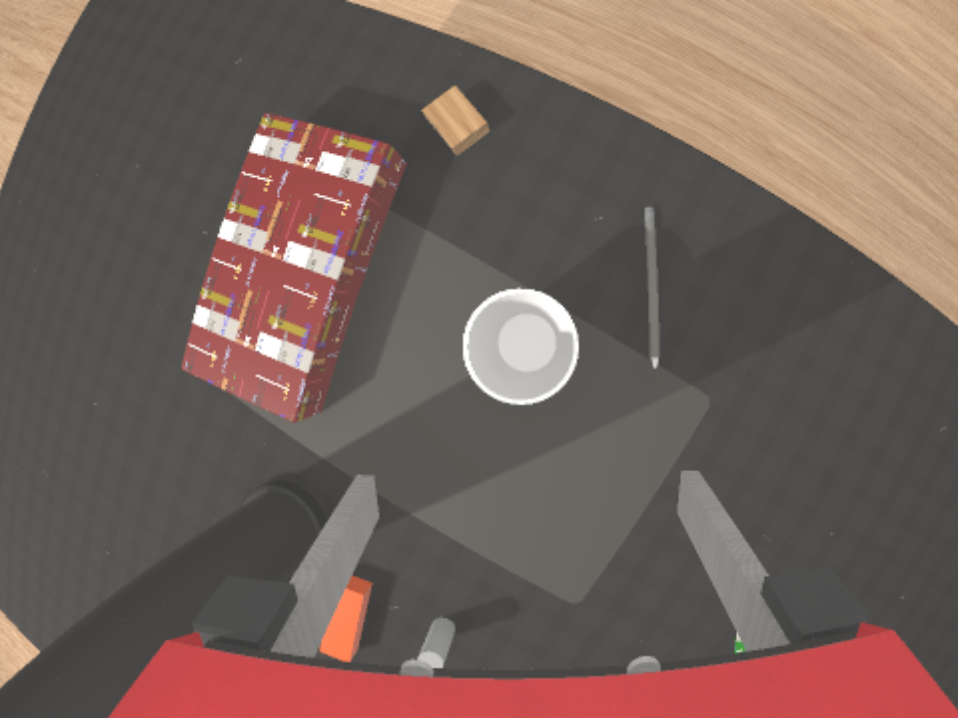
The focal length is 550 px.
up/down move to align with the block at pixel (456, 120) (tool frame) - 16.7cm up
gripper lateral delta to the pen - 10.1cm to the right
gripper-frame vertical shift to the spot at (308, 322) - 1.0cm up
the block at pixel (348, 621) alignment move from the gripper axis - 16.1cm to the left; 25.8cm down
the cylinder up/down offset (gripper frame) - 25.7cm down
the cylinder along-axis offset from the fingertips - 21.2cm
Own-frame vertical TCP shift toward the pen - up
